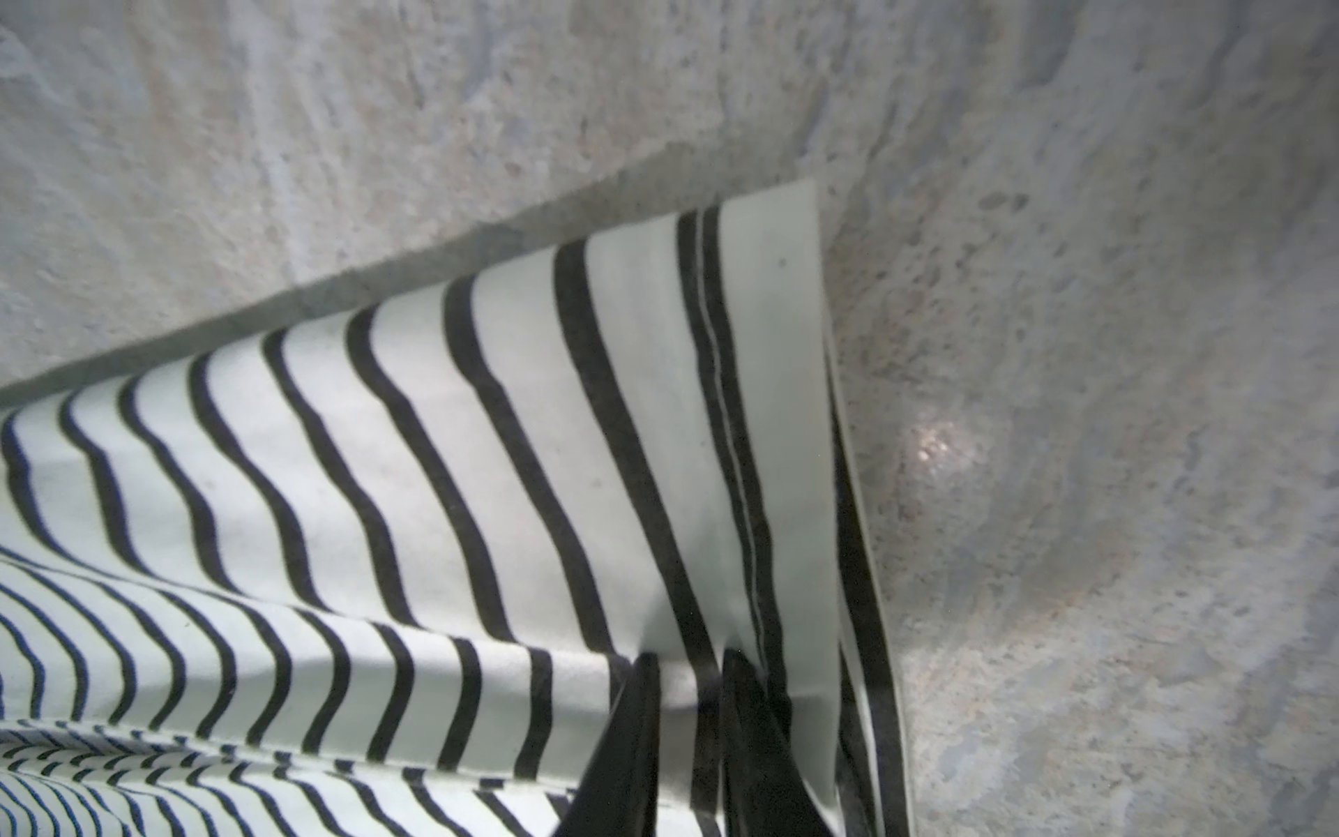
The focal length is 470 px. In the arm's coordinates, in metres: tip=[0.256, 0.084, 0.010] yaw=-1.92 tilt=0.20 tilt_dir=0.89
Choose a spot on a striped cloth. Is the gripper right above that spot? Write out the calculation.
Striped cloth: at (356, 538)
Spot straight below the gripper: (686, 652)
Offset right in the image ~ -0.065 m
Offset up in the image ~ 0.024 m
Image right, in the arm's axes = (cos(yaw), sin(yaw)) = (cos(-1.92), sin(-1.92)) = (-0.342, -0.940)
Image up, in the arm's axes = (-sin(yaw), cos(yaw)) = (0.940, -0.342)
Move = offset right * image right + offset up * image up = -0.065 * (-0.342, -0.940) + 0.024 * (0.940, -0.342) = (0.045, 0.053) m
Target = tip + move = (0.256, 0.084) + (0.045, 0.053) = (0.301, 0.137) m
Length of the move = sqrt(0.045**2 + 0.053**2) = 0.070 m
Lined up (within 0.02 m)? 0.070 >= 0.02, so no
